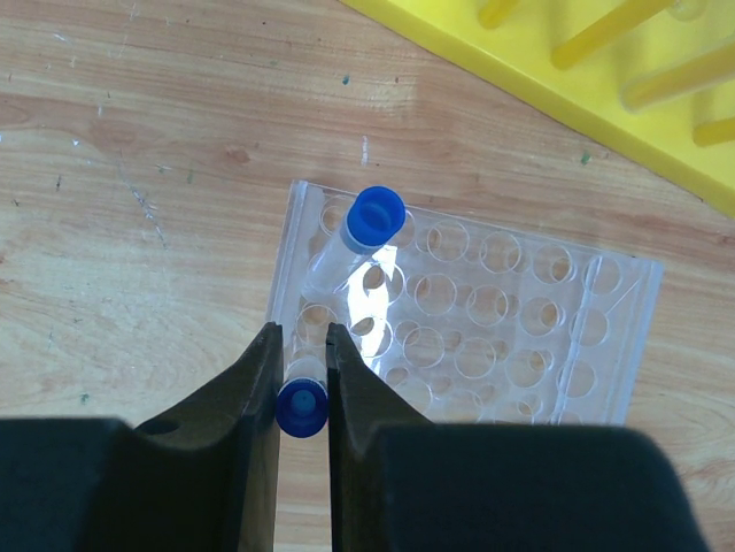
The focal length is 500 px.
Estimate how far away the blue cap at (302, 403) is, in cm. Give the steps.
Real span ≈ 1.3 cm
Endpoints: (302, 378), (302, 437)
Apparent span = 437 − 378 = 59 px
Distance = focal length × real span / apparent span = 500 × 1.3 / 59 = 11.0 cm
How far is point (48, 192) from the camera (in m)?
0.194
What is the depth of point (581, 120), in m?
0.194
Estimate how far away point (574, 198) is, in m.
0.204
